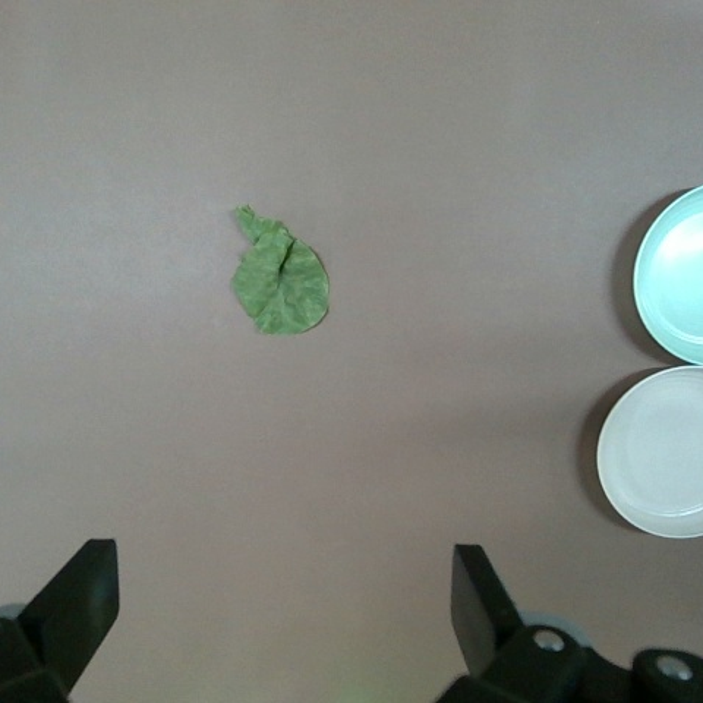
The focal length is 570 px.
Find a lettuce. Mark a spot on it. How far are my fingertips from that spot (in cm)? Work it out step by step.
Where the fingertips would meet: pixel (286, 572), depth ≈ 16.4 cm
Lettuce: pixel (280, 279), depth ≈ 63.0 cm
Forward = object depth - fingertip depth = 63.0 - 16.4 = 46.6 cm
Right of the fingertips ≈ -3.6 cm
Down from the fingertips ≈ -15.0 cm
Straight-line distance = √(forward² + right² + down²) = √(46.6² + (-3.6)² + (-15.0)²) = 49.1 cm
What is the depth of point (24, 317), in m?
0.646
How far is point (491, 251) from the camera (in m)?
0.625
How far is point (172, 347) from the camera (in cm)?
64.7
